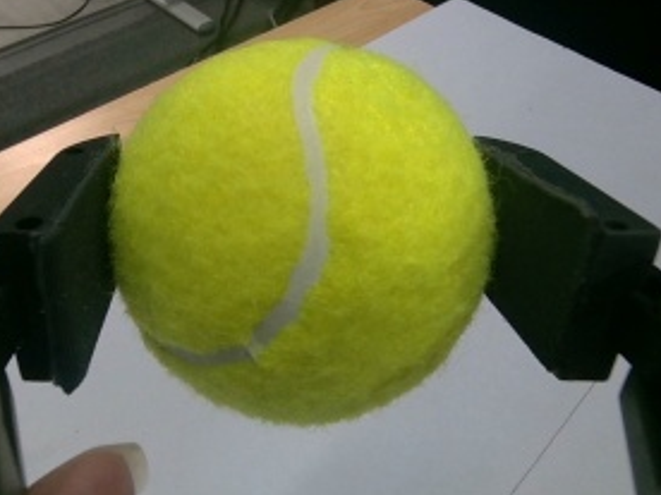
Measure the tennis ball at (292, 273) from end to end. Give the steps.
Actual size: about 6.8 cm
Edge pixels: (264, 420), (336, 46)
Size in the image = sqrt((336 - 264)^2 + (420 - 46)^2) = 381 px
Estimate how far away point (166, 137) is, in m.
0.089
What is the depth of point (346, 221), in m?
0.078
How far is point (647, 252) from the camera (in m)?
0.075
